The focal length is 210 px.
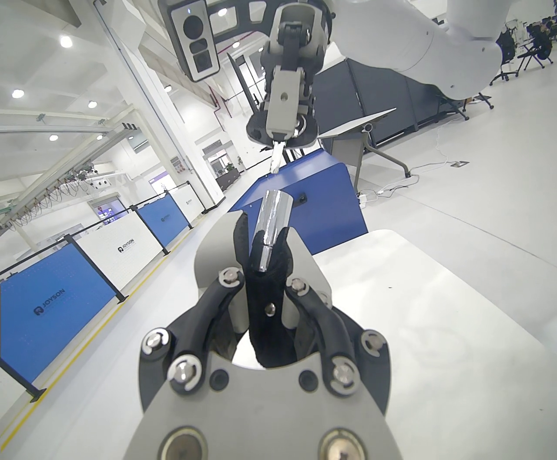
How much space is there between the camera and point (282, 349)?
10.6 centimetres

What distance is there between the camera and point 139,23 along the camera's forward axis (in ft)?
11.48

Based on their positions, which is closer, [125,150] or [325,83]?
[325,83]

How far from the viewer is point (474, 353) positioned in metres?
0.24

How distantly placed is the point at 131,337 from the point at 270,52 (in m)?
2.54

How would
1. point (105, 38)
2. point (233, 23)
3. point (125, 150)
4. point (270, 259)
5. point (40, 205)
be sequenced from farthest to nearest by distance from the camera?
point (125, 150), point (40, 205), point (105, 38), point (233, 23), point (270, 259)

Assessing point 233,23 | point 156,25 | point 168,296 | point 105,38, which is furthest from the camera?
point 156,25

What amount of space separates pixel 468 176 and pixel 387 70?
2702 millimetres

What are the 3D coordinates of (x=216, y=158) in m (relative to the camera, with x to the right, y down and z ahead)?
(-1.762, -2.638, 7.311)

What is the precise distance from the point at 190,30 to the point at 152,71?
6.28m

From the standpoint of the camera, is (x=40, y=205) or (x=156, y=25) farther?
(x=40, y=205)

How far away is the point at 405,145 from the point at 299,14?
3.99 meters

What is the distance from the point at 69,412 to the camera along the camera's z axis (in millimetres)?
1378

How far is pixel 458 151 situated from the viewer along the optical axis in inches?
86.09

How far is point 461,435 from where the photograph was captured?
0.18 metres

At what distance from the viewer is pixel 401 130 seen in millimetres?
3736

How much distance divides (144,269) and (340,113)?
4.58m

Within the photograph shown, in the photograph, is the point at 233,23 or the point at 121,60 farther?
the point at 121,60

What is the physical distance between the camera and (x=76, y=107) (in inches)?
176.54

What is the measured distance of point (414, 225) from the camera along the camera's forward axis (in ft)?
5.00

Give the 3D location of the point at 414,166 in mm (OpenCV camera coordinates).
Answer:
(1769, -808, 2423)

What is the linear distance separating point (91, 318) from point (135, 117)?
4407 millimetres

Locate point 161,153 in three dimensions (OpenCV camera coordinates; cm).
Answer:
(-281.0, -214.7, 549.6)
